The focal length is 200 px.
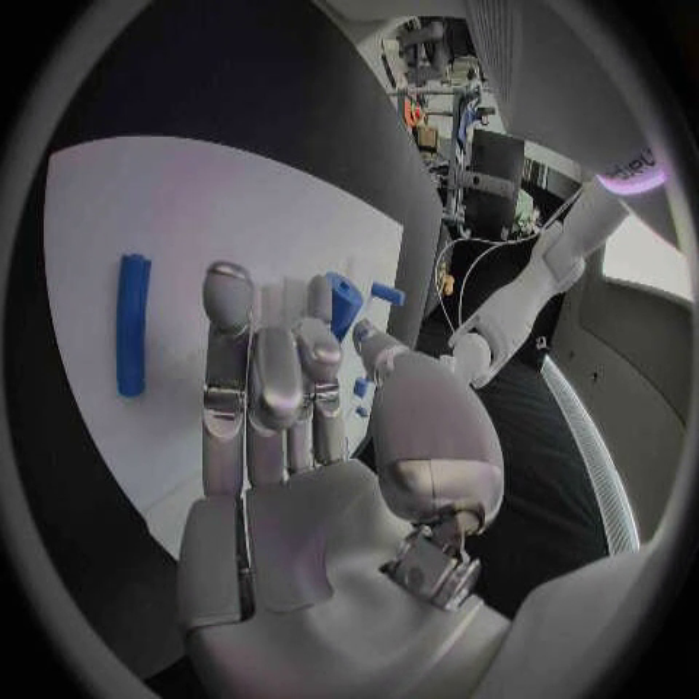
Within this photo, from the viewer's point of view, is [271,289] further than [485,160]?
No

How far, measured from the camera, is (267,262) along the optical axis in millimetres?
120

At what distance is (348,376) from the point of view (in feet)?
0.884

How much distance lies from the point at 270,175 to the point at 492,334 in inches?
17.29

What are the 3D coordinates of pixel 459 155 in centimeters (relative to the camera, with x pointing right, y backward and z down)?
(65.2, -79.6, -88.7)

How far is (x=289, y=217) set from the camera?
0.122 meters

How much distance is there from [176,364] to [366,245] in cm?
20.3

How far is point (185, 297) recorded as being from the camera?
8.2cm

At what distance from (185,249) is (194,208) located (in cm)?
1.7

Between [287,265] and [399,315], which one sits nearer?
[287,265]

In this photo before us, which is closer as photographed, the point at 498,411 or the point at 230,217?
the point at 230,217

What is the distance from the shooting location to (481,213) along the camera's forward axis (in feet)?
2.851

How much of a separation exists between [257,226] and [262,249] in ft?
0.042

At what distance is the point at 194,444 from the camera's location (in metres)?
0.105

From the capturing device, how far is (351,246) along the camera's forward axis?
0.192 m

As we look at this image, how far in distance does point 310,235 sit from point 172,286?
103 mm

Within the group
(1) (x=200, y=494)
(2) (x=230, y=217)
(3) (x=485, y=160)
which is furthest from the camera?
(3) (x=485, y=160)

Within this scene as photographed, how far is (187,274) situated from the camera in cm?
7.9

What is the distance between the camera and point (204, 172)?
0.069m

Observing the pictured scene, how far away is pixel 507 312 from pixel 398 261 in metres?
0.265

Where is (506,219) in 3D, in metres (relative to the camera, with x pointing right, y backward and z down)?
(0.903, -0.789, -0.584)

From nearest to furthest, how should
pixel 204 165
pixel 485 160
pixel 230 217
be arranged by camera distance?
pixel 204 165
pixel 230 217
pixel 485 160

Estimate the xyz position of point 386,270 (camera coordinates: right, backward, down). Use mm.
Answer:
(62, -280, -94)
